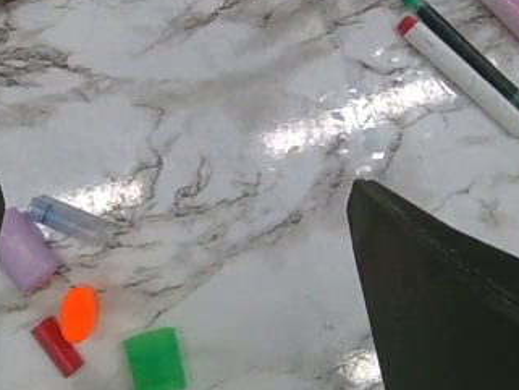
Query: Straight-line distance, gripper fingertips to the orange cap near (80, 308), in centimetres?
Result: About 19.5 centimetres.
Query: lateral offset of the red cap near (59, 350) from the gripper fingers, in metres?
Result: Left by 0.065 metres.
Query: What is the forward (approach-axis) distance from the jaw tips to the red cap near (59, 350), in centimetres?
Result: About 3.2 centimetres.
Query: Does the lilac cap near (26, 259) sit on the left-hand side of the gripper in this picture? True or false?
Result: True.
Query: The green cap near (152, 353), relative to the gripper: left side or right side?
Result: Left.
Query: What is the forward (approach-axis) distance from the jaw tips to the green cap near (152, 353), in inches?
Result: About 1.2 inches.
